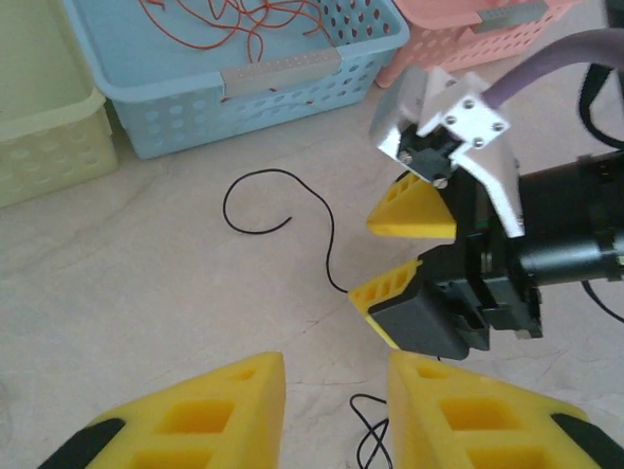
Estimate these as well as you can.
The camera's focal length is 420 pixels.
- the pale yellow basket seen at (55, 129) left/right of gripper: left
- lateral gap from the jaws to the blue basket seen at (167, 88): left 9.1 cm
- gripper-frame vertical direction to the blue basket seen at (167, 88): up
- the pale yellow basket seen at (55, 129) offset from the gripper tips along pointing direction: 14.8 cm
